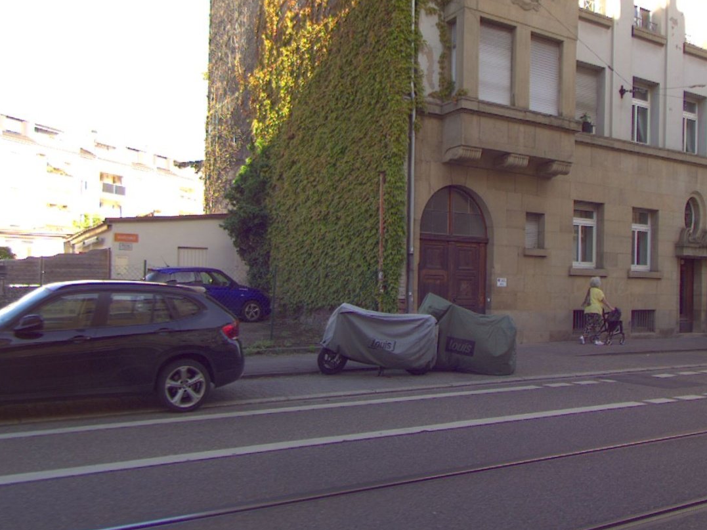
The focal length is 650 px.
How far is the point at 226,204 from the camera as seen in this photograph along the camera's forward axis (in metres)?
20.6

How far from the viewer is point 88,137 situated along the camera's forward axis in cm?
6938

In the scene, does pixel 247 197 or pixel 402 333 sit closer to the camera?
pixel 402 333

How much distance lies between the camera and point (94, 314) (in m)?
7.65

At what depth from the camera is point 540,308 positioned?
16.6 meters

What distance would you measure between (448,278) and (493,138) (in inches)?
129

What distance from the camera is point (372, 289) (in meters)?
14.4

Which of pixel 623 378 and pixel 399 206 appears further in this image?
pixel 399 206

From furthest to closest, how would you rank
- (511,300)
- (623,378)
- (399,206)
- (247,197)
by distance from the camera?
(247,197) → (511,300) → (399,206) → (623,378)

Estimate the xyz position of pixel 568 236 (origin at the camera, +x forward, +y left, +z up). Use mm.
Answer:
(17964, -6032, 772)

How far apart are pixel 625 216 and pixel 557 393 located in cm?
1080

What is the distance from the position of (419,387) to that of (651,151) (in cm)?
1291

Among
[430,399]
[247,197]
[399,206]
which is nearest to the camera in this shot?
[430,399]

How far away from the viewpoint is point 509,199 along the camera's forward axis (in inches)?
632

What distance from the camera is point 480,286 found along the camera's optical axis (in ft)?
52.2

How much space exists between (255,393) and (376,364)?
3017 mm

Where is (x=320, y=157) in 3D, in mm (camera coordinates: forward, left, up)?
(16895, 838, 2686)

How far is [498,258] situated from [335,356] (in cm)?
636

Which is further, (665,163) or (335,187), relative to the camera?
(665,163)

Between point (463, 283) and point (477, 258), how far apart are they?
2.29 ft

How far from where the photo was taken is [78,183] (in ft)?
228

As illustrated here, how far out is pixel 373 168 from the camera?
14747 mm

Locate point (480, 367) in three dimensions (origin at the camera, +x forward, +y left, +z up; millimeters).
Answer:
(11333, -2251, -1745)
